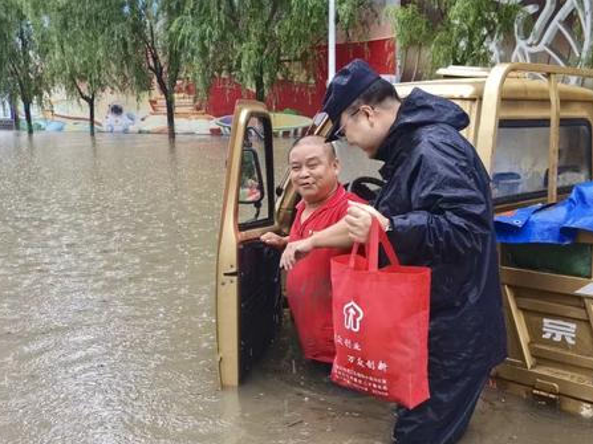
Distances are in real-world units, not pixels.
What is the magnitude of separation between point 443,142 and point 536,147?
1616 mm

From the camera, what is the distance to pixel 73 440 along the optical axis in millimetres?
3430

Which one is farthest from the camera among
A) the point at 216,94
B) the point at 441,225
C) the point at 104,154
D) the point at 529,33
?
the point at 216,94

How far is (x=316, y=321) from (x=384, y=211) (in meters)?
1.23

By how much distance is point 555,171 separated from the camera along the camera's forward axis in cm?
381

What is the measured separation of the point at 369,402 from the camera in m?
3.71

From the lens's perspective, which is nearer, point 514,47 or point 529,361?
point 529,361

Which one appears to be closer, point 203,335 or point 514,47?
point 203,335

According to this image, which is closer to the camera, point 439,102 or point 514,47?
point 439,102

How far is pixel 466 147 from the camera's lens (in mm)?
2671

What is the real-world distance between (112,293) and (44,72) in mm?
30936

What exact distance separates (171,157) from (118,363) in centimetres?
1799

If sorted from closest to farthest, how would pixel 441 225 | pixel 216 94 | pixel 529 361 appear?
pixel 441 225 → pixel 529 361 → pixel 216 94

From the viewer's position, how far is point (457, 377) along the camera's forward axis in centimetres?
280

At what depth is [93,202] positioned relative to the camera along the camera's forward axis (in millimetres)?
11784

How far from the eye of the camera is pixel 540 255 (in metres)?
3.32

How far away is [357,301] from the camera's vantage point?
261 cm

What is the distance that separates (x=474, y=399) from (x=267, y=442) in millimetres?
1010

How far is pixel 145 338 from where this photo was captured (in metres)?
4.98

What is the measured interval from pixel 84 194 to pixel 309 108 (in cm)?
1435

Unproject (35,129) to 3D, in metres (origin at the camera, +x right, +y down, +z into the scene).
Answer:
(-18.69, -6.63, 51.17)

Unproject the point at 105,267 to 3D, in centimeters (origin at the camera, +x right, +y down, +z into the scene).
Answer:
(-192, 46, 715)

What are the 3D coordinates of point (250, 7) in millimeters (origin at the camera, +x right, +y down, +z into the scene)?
(-1346, -6242, 20825)
